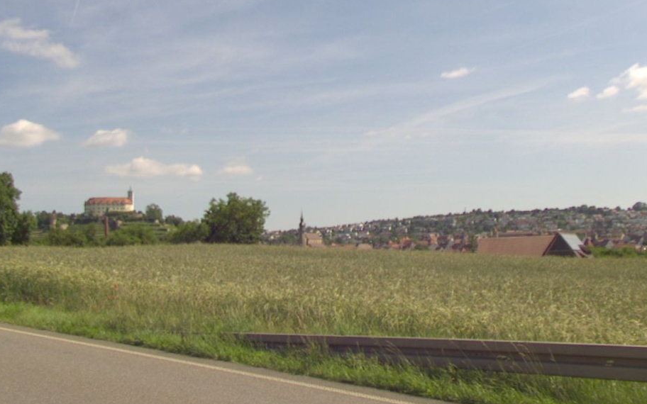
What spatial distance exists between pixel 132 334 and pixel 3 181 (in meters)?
67.1

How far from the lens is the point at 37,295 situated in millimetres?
18723

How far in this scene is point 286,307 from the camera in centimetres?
1339

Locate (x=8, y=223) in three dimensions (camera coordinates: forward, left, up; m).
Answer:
(68.89, 31.00, -2.06)

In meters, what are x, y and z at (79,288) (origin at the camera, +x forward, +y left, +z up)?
(17.14, 6.00, -2.06)

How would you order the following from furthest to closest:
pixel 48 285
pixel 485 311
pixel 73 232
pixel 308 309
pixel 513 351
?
pixel 73 232
pixel 48 285
pixel 485 311
pixel 308 309
pixel 513 351

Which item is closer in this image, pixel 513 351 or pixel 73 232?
pixel 513 351

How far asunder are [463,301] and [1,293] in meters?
12.2

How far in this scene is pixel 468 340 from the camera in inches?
441

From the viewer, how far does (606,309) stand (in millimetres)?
13842

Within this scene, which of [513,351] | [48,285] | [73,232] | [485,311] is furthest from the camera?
[73,232]

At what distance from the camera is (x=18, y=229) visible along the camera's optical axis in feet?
231

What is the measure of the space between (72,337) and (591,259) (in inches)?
1321

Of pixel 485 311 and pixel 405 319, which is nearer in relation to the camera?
pixel 405 319

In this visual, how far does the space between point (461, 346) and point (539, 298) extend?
17.5ft

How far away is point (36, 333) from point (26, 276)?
25.3 ft

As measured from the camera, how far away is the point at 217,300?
562 inches

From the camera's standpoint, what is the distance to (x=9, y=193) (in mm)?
71439

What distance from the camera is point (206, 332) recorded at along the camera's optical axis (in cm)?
1018

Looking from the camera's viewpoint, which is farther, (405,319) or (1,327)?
(1,327)

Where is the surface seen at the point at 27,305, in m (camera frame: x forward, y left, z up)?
(18.18, 7.74, -2.63)

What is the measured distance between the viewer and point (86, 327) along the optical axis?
1204 centimetres

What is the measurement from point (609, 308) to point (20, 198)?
69.3 meters
